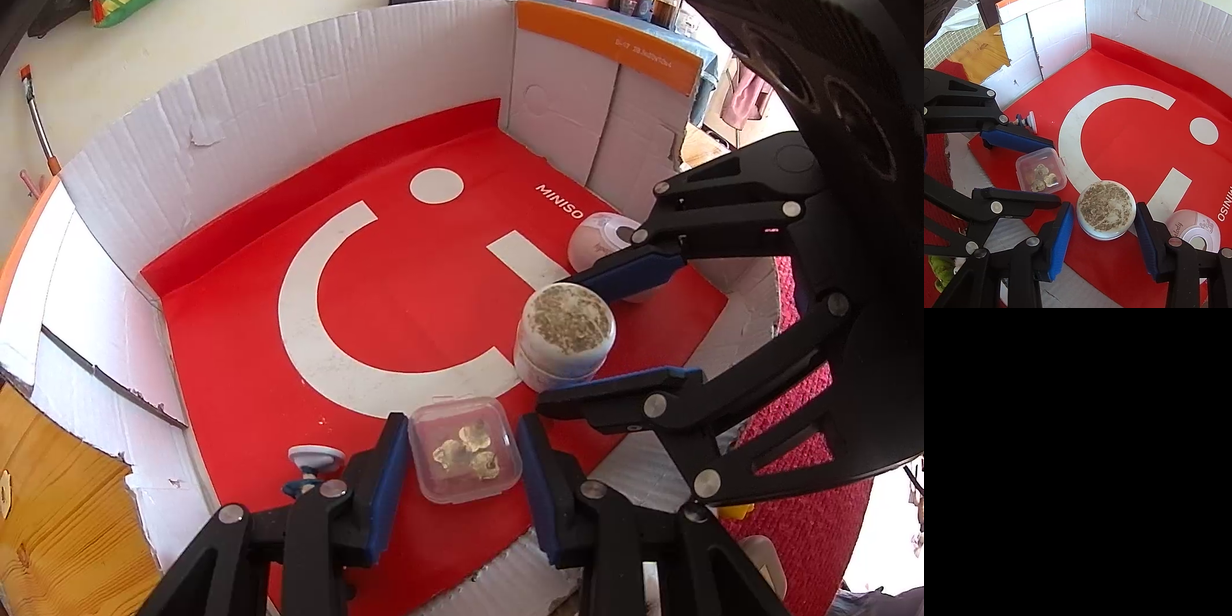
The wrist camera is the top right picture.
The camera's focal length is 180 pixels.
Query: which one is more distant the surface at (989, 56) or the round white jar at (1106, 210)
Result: The surface at (989, 56) is farther.
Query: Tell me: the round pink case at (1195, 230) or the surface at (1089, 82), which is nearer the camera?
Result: I'd say the round pink case at (1195, 230).
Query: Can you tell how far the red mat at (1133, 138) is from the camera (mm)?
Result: About 152 mm from the camera.
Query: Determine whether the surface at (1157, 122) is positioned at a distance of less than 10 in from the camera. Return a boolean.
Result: true
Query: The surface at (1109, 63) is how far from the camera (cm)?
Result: About 20.3 cm.
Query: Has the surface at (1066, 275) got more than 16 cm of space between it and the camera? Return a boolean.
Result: false
